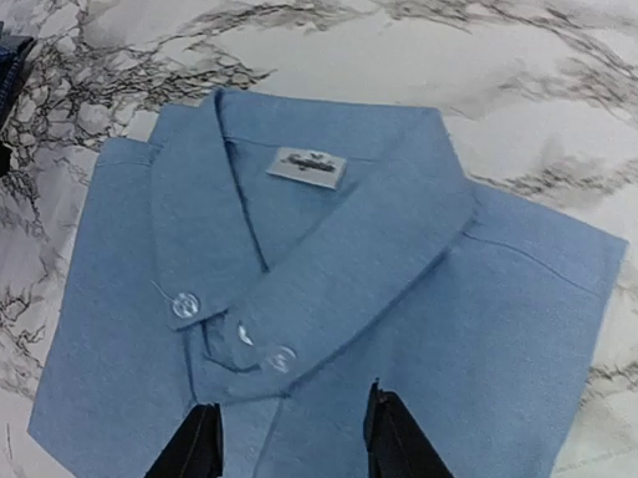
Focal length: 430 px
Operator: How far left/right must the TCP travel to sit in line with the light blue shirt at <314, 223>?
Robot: For the light blue shirt at <314, 223>: 0.015 metres right.
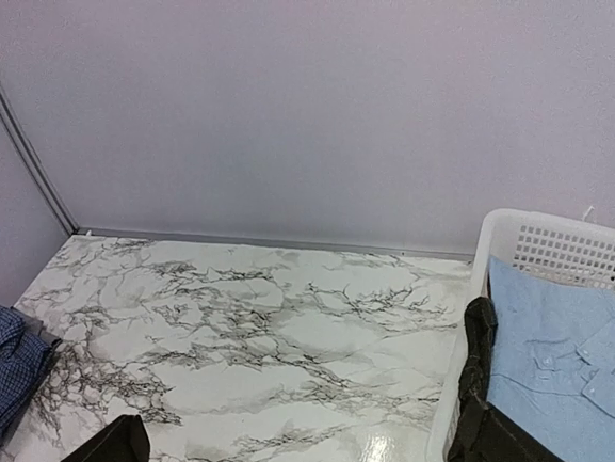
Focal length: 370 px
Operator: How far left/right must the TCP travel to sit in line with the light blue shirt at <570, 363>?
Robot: For the light blue shirt at <570, 363>: 0.280 metres right.
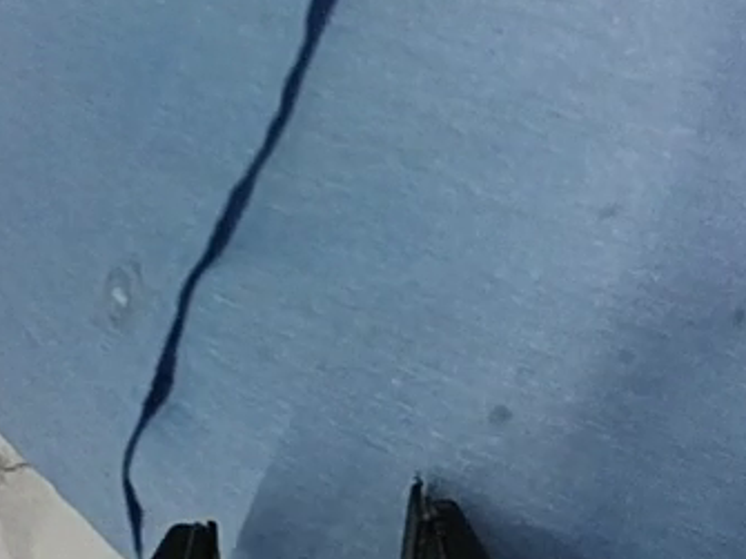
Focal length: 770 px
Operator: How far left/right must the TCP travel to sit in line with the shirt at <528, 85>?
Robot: For the shirt at <528, 85>: 0.036 metres right.
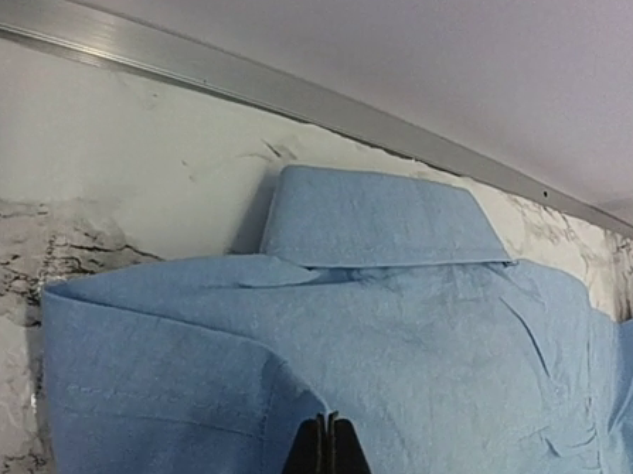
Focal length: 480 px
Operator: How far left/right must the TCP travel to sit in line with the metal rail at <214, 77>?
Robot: For the metal rail at <214, 77>: 0.044 metres left.
